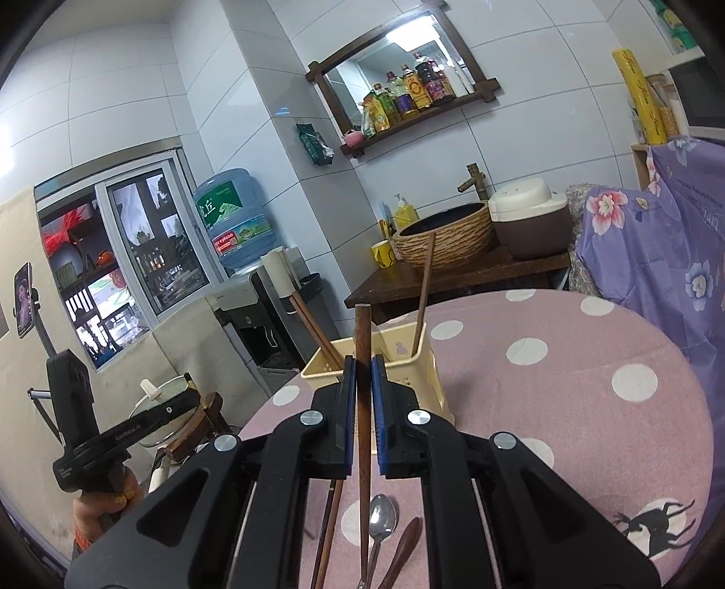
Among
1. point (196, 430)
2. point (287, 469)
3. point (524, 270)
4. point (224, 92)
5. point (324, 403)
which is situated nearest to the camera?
point (287, 469)

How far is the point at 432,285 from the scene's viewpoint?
83.7 centimetres

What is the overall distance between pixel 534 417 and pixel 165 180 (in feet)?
5.05

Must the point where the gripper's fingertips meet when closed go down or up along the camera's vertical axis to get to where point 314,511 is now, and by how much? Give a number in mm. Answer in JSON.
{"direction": "down", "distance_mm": 243}

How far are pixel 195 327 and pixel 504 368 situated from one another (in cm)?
113.1

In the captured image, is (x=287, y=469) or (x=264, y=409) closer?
(x=287, y=469)

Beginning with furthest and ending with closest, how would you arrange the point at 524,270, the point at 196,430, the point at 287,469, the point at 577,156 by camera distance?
the point at 577,156, the point at 524,270, the point at 196,430, the point at 287,469

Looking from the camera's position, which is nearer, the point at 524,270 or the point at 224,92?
the point at 524,270

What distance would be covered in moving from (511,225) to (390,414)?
69.4 cm

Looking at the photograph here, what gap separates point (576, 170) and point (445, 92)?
603 millimetres

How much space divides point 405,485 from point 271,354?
98.2cm

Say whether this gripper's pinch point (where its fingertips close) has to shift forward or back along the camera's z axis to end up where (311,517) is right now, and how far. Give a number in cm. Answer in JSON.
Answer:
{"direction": "forward", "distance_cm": 13.2}

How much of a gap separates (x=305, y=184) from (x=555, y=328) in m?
0.94

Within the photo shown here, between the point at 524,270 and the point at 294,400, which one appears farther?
the point at 524,270

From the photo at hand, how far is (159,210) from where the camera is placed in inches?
40.06

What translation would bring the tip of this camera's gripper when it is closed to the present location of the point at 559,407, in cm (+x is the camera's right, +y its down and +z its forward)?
(24.0, 10.5, 12.9)

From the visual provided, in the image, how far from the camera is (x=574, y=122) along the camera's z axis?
2.276 ft

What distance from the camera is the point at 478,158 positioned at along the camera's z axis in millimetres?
981

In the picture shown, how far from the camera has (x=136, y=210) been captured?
3.026ft

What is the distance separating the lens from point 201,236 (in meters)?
1.13

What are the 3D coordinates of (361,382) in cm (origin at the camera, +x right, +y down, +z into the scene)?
(-0.1, 3.9, 11.7)

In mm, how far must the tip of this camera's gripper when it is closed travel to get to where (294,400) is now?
477

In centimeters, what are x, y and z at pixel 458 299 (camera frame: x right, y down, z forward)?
(23.0, 1.7, 64.7)

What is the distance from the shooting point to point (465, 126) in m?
0.94

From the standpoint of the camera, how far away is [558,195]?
59.5 cm

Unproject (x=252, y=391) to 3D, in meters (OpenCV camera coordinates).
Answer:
(-0.517, 0.464, 1.177)

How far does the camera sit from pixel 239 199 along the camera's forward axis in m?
0.94
